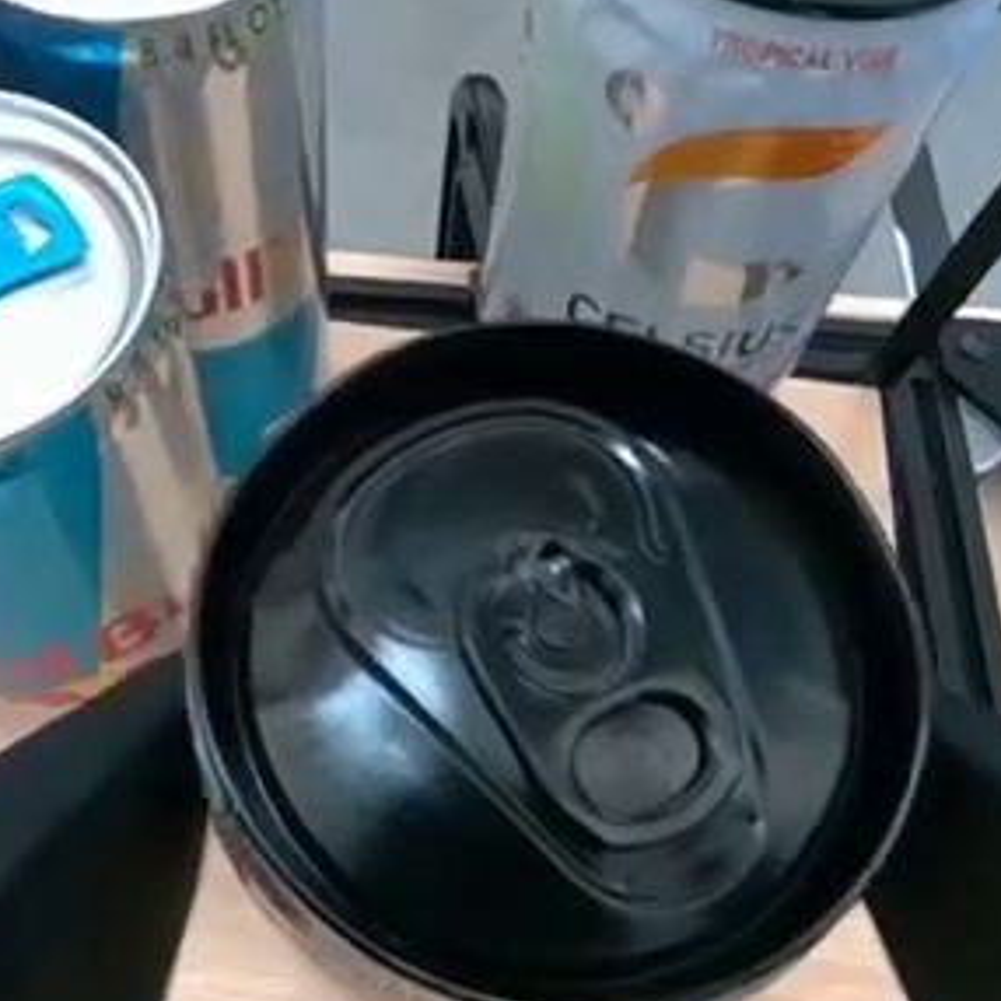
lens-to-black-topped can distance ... 0.086m
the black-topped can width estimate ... 0.056m
